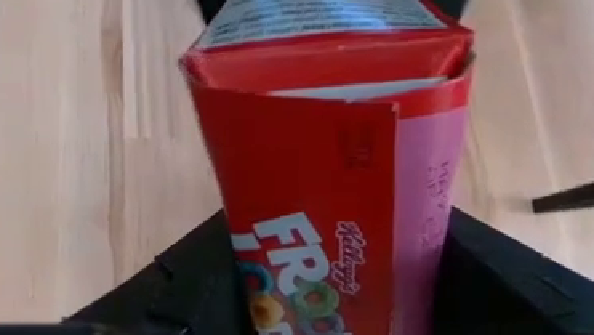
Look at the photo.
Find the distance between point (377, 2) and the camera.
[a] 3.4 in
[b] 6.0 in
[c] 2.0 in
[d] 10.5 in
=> a
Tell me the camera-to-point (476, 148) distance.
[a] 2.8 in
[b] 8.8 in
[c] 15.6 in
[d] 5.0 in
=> c
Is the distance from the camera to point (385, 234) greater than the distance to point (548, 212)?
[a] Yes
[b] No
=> b
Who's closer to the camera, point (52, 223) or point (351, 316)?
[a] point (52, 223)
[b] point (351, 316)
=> b
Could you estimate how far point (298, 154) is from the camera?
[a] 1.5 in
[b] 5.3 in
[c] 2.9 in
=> c
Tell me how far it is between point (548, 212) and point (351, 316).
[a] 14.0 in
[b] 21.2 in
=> a
